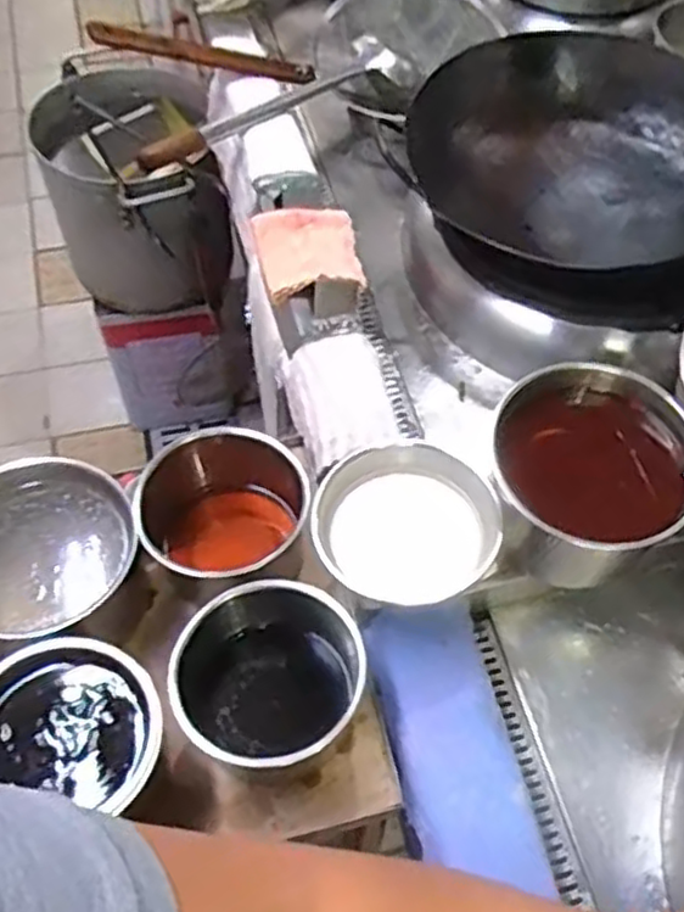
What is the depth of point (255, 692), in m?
0.664
